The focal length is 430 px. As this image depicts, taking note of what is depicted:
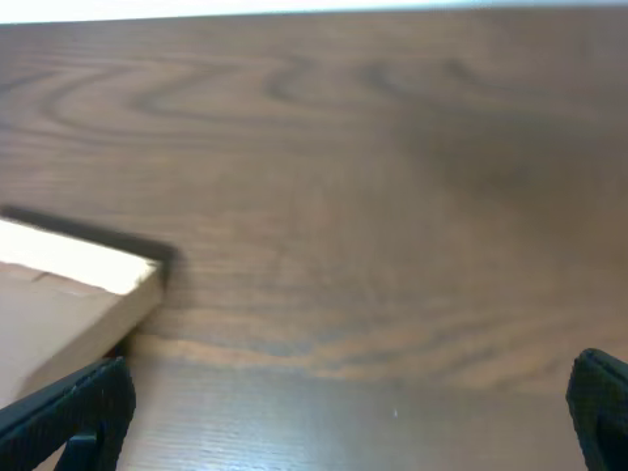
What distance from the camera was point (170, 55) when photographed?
0.444 m

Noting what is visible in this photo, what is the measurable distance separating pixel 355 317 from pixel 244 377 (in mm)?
101

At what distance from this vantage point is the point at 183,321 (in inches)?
14.37

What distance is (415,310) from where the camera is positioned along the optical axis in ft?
1.087

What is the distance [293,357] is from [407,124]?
0.223m

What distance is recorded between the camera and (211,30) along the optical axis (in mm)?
443

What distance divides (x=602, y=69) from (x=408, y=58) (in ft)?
0.559

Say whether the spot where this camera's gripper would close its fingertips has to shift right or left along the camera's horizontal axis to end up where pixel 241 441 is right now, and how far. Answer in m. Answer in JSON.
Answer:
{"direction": "left", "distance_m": 0.061}

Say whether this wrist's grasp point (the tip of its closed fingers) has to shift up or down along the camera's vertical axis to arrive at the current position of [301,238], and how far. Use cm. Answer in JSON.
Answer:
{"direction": "up", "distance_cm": 3.2}

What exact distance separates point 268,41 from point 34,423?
1.394 feet

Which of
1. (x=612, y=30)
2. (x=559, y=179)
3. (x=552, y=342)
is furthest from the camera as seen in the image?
(x=612, y=30)

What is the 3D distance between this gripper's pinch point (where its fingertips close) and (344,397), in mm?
247

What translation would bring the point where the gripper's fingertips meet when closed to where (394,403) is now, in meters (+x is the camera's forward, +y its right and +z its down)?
(0.221, 0.055, 0.092)

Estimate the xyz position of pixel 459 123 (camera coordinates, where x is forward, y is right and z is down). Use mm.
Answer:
(366, 129, -99)

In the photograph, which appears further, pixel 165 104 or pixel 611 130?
pixel 165 104

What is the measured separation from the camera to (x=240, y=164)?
0.395 m

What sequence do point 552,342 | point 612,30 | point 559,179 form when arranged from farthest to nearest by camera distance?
point 612,30
point 559,179
point 552,342

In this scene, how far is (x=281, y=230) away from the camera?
14.58 inches

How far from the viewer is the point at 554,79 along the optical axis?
361 millimetres

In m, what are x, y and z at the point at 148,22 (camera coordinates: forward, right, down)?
(0.460, -0.175, -0.226)

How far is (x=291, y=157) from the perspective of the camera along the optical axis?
15.26 inches

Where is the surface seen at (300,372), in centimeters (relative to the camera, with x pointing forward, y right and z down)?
(33.5, -1.0, 10.7)

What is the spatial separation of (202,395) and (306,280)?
123 mm

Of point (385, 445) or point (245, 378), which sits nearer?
point (385, 445)

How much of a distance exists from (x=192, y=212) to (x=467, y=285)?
0.246m

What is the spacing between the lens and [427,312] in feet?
1.080
